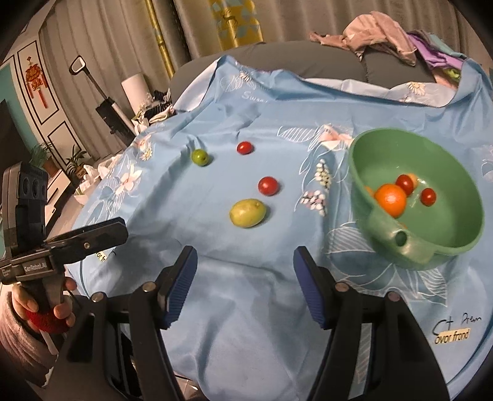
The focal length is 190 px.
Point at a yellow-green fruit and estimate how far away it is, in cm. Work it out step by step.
Position in the image: (247, 213)
Edges: (231, 221), (264, 204)
Apparent size = √((264 - 231)² + (221 - 204)²) = 37 px
True size ≈ 4.5 cm
Distance from the camera = focal length · true size / apparent size = 190 · 4.5 / 37 = 23.1 cm
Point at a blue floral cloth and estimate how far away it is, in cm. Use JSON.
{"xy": [245, 336], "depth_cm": 14.9}
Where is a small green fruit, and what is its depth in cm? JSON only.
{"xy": [199, 155], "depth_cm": 35.1}
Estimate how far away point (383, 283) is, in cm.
14.8
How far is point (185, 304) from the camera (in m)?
0.18
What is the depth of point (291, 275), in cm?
16.0
